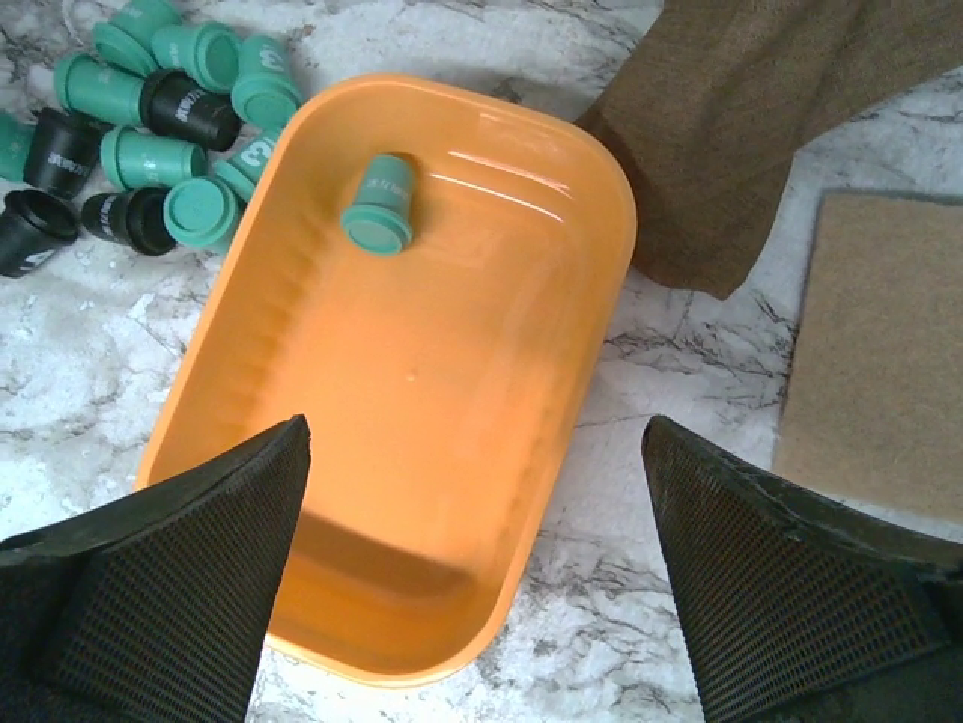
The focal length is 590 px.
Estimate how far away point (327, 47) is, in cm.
34.0
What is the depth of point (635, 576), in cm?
28.7
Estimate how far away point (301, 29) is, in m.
0.343
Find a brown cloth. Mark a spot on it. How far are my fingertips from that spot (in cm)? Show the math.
Where the fingertips would meet: pixel (462, 436), depth ≈ 14.9 cm
Brown cloth: pixel (870, 430), depth ≈ 27.7 cm
Forward = object depth - fingertip depth = 27.7 - 14.9 = 12.8 cm
Right of the fingertips ≈ 18.9 cm
Down from the fingertips ≈ 1.3 cm
Straight-line distance = √(forward² + right² + down²) = √(12.8² + 18.9² + 1.3²) = 22.9 cm
